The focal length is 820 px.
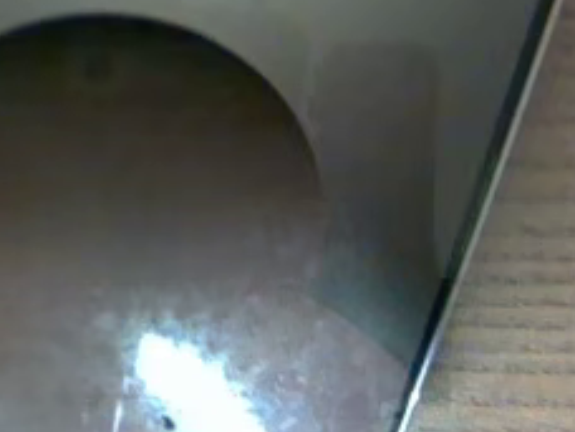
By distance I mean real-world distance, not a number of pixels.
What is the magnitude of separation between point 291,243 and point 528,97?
1.14 inches

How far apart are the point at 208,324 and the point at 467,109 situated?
3.6 centimetres

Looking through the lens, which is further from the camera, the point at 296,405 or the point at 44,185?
the point at 296,405

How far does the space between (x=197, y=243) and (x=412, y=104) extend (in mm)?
27

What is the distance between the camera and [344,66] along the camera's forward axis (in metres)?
0.087

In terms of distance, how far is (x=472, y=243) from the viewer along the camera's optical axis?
0.102 metres

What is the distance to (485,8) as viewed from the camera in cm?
8.9

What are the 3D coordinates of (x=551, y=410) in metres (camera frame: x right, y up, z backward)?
(0.034, -0.026, -0.121)

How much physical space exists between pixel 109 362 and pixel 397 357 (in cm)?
3.5

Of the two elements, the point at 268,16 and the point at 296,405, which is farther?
the point at 296,405

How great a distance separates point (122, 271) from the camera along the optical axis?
0.297ft

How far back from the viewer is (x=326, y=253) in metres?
0.096

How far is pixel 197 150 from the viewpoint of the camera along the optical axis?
0.087 m

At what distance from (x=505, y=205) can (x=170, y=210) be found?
40 millimetres

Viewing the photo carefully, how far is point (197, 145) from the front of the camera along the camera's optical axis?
0.087 m

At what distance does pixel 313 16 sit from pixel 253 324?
1.40 inches

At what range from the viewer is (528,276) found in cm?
11.0

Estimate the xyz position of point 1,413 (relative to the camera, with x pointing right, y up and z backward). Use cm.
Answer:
(-3.4, -2.4, -9.4)

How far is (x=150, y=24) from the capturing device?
8.0 cm

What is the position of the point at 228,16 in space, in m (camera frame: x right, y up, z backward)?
(-0.006, 0.019, -0.082)
